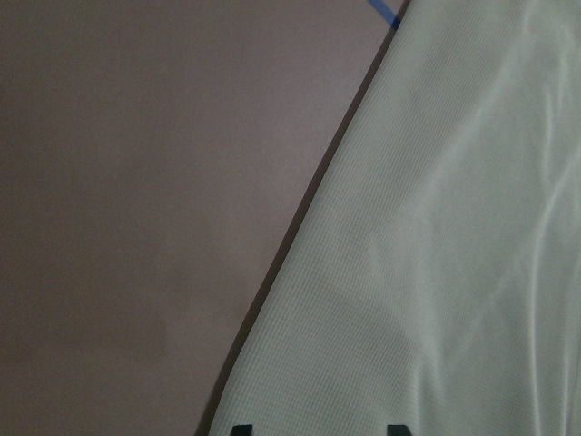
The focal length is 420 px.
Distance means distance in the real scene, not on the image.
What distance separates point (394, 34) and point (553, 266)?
8.49 inches

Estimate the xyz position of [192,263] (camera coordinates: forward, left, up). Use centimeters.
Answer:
(19.5, 4.5, -2.0)

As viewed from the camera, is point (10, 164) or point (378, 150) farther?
point (378, 150)

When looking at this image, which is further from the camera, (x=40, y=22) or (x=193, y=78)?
(x=193, y=78)

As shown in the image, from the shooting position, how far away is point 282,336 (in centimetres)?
21.0

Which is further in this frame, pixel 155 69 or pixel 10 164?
pixel 155 69

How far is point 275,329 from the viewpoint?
20.9 centimetres

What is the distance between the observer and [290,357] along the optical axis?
21.1 cm

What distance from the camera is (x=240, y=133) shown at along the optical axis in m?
0.21

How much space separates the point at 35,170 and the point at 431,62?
0.24m

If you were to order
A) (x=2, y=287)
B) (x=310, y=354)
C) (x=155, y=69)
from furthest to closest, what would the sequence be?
(x=310, y=354) > (x=155, y=69) > (x=2, y=287)

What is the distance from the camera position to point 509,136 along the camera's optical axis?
12.33 inches

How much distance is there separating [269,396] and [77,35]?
18.4 cm

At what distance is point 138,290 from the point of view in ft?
0.60

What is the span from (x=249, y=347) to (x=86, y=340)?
0.235 ft

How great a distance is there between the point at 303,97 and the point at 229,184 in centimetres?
6.7

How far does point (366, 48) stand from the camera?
0.843ft

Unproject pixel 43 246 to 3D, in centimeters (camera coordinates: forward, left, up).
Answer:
(16.7, 9.8, -1.0)

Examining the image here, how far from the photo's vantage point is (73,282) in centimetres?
17.1

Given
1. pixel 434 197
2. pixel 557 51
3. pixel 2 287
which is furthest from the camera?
pixel 557 51

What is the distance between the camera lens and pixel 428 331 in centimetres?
25.5

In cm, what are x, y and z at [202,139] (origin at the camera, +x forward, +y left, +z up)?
(20.2, 4.2, 3.9)

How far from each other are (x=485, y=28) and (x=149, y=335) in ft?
1.00
